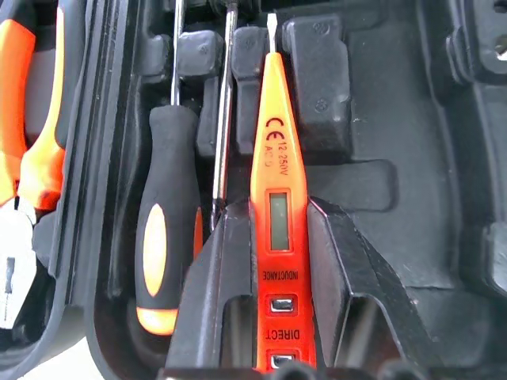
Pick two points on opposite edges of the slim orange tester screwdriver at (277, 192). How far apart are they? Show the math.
Real span: about 1.6 cm
Edges: (250, 193), (307, 191)
Span in pixels = sqrt((307 - 250)^2 + (193 - 191)^2) = 57 px
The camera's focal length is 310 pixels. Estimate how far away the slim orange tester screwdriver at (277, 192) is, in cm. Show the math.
Distance = focal length * real span / span in pixels = 310 * 1.6 / 57 = 8.7 cm
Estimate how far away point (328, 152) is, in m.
0.110
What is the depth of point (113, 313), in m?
0.110
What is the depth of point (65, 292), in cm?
11.0
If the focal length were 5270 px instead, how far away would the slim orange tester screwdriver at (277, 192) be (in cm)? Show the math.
Distance = focal length * real span / span in pixels = 5270 * 1.6 / 57 = 147.9 cm
